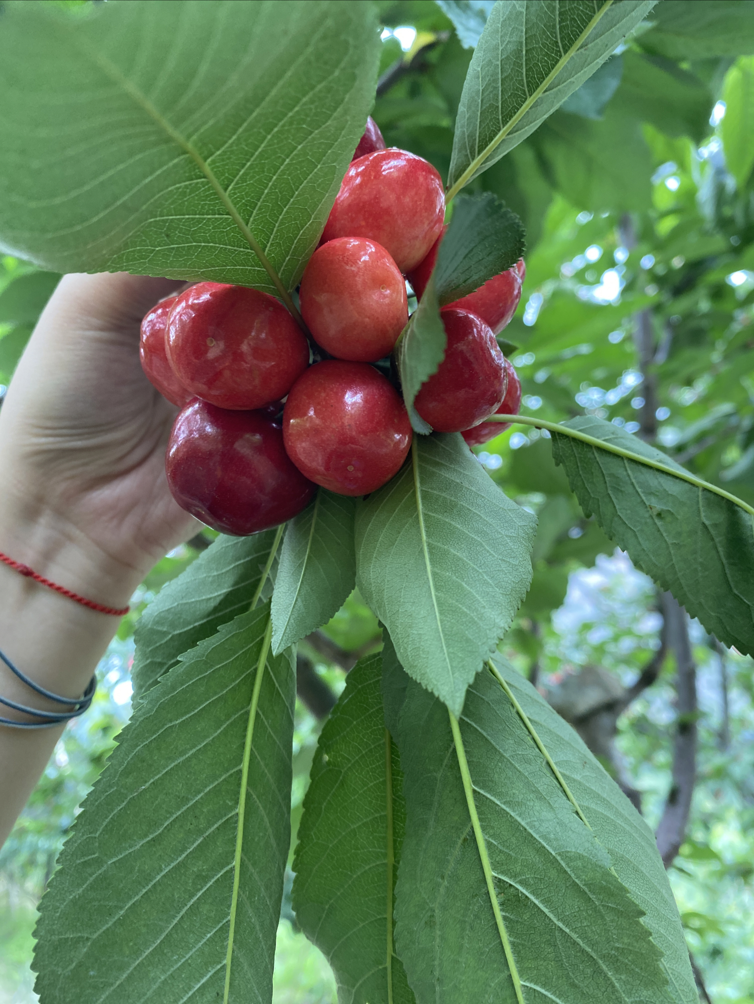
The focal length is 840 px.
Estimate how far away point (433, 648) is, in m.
0.128
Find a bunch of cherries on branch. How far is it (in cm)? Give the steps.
Position in the image: (346, 383)
Opposite edges: (174, 492), (521, 260)
Size in the image = √((521 − 174)² + (492 − 260)²) = 417 px
Real size ≈ 7.3 cm
Depth = focal length × real size / size in the image = 840 × 7.3 / 417 = 14.7 cm
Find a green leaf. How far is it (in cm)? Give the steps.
Position in the image: (442, 564)
Opposite edges: (436, 436), (454, 713)
Size in the image = √((454 − 436)² + (713 − 436)²) = 278 px
Real size ≈ 4.7 cm
Depth = focal length × real size / size in the image = 840 × 4.7 / 278 = 14.2 cm
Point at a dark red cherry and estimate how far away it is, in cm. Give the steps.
Position in the image: (233, 469)
Opposite edges: (173, 427), (293, 515)
Size in the image = √((293 − 173)² + (515 − 427)²) = 149 px
Real size ≈ 2.8 cm
Depth = focal length × real size / size in the image = 840 × 2.8 / 149 = 15.8 cm
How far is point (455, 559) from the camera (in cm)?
14.0
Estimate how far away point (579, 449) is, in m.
0.182
